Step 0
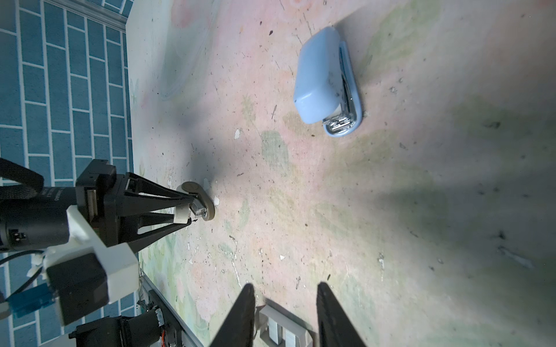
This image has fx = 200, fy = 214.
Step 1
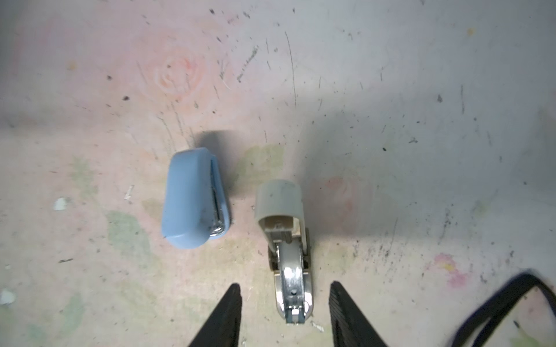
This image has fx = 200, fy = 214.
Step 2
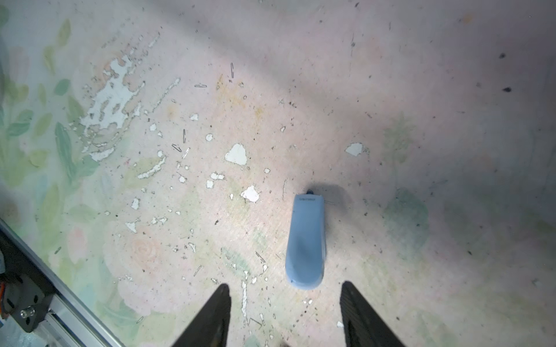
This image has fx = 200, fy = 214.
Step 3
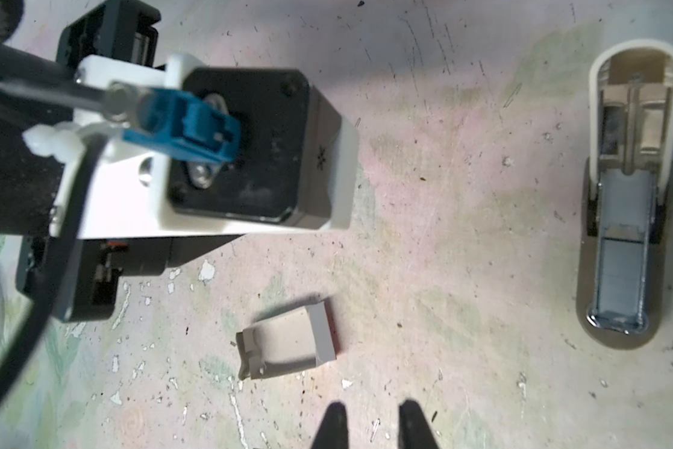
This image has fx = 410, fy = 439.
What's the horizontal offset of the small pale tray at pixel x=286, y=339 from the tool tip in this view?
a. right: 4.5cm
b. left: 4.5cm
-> b.
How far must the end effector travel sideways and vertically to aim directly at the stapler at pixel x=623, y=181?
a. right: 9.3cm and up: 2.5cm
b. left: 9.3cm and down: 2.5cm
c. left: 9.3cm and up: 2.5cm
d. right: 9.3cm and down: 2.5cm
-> a.
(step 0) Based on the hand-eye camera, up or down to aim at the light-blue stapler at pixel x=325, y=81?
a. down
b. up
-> b.
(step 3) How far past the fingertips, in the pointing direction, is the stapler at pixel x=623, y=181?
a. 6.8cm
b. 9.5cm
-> a.
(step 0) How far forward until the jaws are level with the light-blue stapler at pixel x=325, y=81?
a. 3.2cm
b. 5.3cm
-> b.
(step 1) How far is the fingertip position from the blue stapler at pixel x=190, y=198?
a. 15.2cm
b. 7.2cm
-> b.
